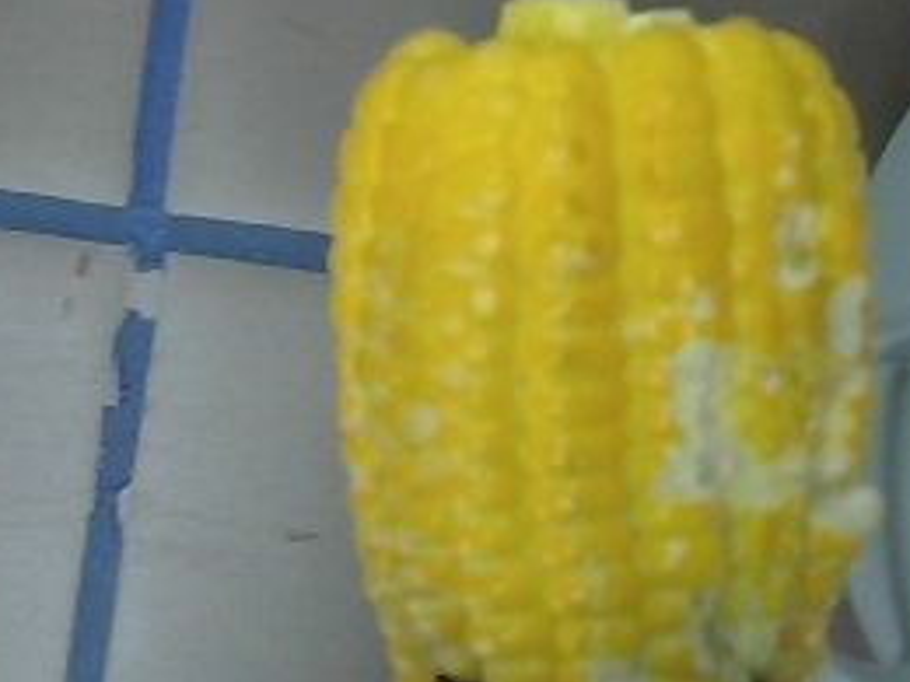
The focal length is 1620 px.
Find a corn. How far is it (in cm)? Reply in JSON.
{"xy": [603, 288], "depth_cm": 14.0}
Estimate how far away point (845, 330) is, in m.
0.15
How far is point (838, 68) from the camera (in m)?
0.40
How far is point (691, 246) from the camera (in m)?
0.14
